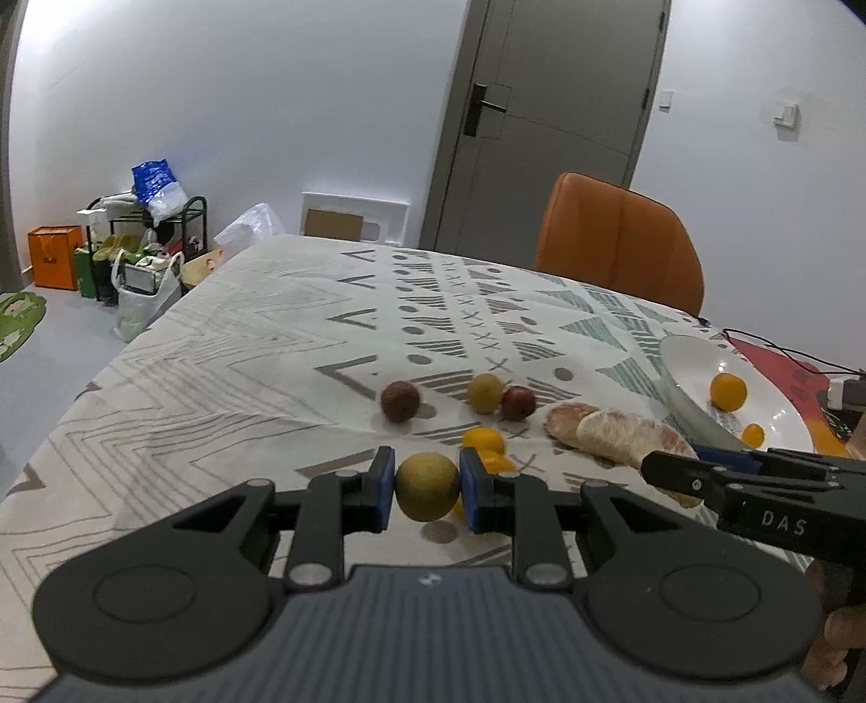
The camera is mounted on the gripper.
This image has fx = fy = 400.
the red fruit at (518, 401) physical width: 2.5 cm.
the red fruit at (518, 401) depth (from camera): 27.0 cm.
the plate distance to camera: 37.6 cm.
